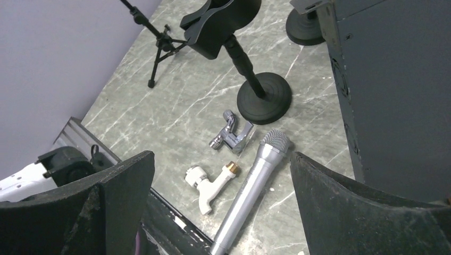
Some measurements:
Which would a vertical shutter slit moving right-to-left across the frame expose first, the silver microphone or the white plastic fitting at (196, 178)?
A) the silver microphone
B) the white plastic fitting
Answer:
A
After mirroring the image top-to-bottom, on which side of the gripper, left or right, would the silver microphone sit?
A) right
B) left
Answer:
A
